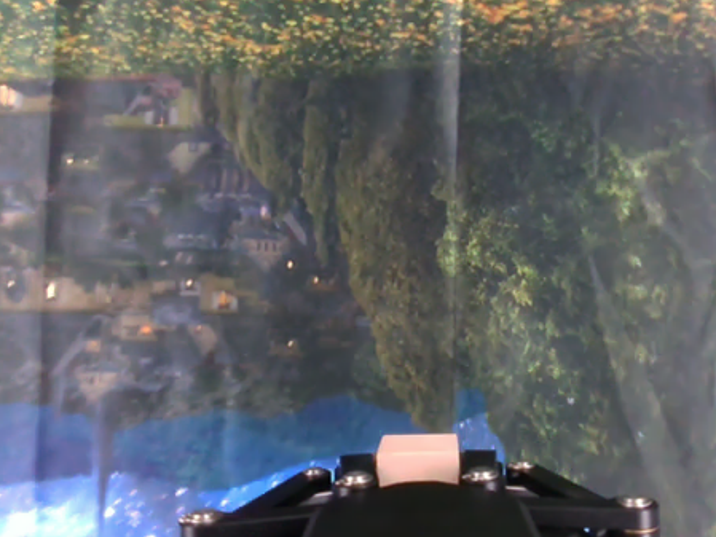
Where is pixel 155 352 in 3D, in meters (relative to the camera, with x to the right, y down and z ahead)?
(-0.098, 0.041, 0.362)

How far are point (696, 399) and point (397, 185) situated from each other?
17.3 centimetres

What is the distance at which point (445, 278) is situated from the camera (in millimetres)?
342

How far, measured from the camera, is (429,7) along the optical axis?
0.345m

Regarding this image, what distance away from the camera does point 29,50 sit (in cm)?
37.3

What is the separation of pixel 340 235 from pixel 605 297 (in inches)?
5.10

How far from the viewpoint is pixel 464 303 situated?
1.115ft

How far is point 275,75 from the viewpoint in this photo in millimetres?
355

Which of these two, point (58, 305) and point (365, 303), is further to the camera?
point (58, 305)

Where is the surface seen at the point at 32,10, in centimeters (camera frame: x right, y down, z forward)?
(-15.9, -12.7, 37.4)

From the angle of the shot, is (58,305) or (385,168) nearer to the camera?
(385,168)

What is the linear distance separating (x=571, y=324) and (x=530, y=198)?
63 mm

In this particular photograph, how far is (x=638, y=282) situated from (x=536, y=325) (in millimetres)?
52

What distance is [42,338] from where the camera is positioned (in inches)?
14.59

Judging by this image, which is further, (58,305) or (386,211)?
(58,305)

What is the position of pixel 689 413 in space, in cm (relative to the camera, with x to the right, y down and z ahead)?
(15.5, 6.8, 32.4)

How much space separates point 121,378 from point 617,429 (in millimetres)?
241

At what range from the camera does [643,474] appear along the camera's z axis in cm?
32.7

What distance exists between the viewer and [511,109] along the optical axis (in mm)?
338

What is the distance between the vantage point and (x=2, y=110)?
1.231ft

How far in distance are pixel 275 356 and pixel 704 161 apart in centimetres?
22.3
